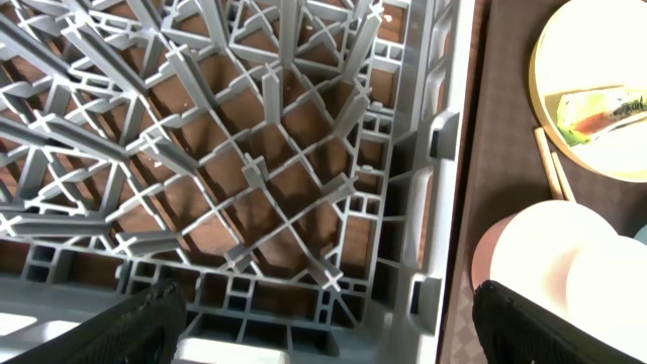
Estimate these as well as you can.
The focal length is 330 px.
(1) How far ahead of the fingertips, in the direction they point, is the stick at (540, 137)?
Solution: 21.9 cm
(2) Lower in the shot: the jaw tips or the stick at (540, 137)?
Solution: the jaw tips
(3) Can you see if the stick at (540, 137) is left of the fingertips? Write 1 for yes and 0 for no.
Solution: 0
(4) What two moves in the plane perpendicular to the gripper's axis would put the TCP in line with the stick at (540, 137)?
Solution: 19.8 cm to the right, 2.3 cm down
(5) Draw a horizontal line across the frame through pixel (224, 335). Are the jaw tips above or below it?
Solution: above
